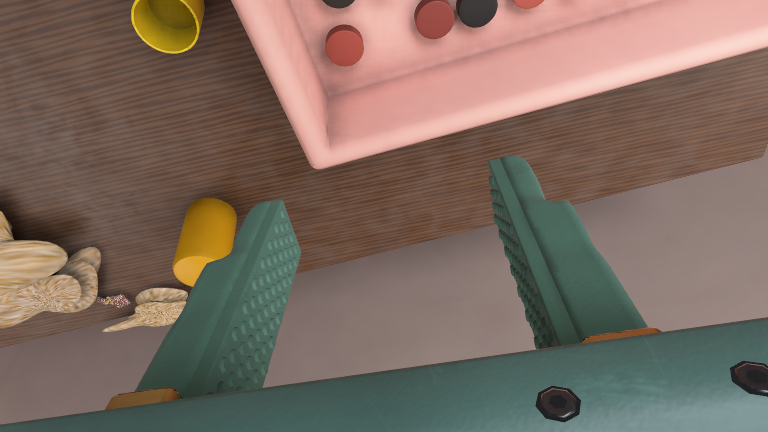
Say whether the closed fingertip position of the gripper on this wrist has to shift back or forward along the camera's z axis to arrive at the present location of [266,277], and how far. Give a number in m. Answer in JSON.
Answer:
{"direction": "back", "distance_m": 0.025}

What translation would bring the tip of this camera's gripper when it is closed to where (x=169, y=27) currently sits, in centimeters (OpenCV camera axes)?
(-25.9, -22.4, 45.6)

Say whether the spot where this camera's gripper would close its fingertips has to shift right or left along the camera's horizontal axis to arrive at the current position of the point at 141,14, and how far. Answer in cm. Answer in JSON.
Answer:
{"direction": "left", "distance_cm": 27.4}

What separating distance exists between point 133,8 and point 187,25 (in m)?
0.076

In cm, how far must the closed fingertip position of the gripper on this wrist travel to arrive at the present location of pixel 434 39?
52.7

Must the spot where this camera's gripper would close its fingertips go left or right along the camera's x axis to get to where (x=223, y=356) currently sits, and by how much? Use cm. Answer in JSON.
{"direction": "left", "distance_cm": 3.3}

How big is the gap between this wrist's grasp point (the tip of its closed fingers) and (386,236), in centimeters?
76.3

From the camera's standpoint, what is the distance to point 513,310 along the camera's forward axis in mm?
1219

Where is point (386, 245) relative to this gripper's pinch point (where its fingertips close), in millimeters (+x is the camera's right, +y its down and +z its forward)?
(3, 56, 779)

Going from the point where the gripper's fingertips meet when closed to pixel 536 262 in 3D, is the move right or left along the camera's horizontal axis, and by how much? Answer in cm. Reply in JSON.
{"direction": "right", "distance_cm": 2.8}

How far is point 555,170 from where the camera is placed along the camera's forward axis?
84.2 centimetres

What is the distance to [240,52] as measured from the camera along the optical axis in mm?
649

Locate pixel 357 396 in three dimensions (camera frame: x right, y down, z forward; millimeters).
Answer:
(-3, 23, 64)

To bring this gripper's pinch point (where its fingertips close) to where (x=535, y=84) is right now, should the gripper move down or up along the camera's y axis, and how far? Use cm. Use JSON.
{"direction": "up", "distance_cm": 14.5}

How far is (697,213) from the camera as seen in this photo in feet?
4.166

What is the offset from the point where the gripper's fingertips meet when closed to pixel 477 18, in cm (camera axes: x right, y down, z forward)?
(10.9, -23.1, 44.6)

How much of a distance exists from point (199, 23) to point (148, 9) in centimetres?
7.6

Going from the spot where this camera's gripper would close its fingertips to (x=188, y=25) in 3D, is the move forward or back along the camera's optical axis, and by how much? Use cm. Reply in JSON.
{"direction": "forward", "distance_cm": 45.7}

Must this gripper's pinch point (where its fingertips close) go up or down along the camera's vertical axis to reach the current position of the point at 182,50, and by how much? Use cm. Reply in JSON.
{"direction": "up", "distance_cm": 18.6}

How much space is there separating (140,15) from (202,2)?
0.229 ft
